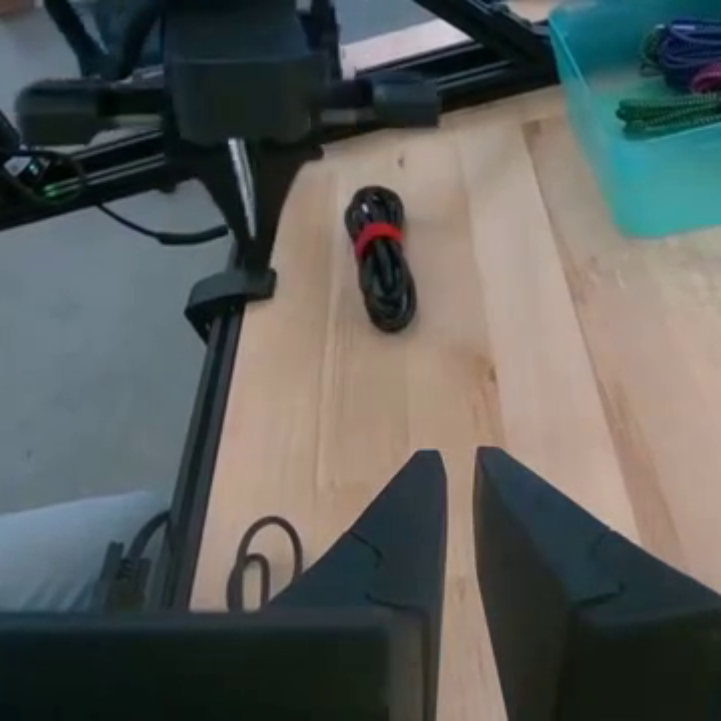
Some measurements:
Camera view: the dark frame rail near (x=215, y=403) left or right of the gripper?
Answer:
left
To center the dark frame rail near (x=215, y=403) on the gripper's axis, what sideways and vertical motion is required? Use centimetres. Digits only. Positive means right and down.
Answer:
[-11.5, 9.3]
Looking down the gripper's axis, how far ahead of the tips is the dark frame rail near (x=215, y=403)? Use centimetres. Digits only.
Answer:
24.1
